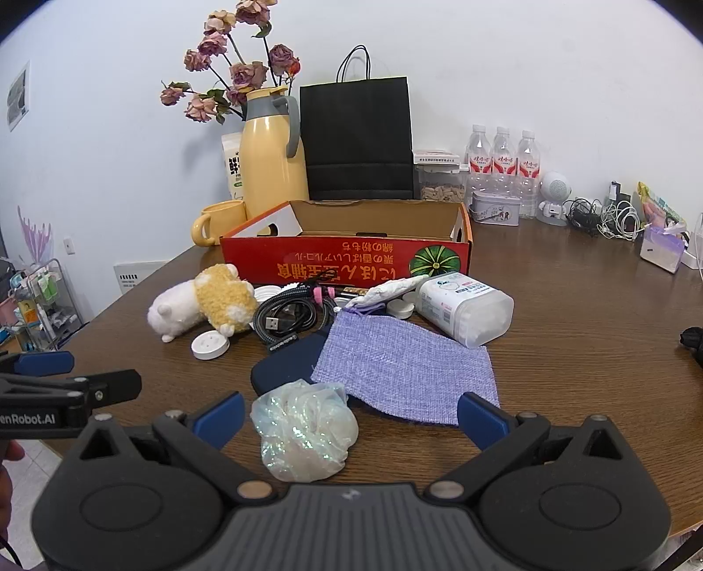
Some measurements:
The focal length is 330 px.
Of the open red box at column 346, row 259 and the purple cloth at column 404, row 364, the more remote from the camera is the open red box.
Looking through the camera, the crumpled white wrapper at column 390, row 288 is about 32 centimeters away.
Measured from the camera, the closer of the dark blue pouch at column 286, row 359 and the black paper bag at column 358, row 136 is the dark blue pouch.
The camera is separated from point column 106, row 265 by 116 centimeters.
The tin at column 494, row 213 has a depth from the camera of 65 centimeters.
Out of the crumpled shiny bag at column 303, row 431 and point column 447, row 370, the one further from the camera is point column 447, row 370.
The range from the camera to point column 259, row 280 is 44 centimeters.
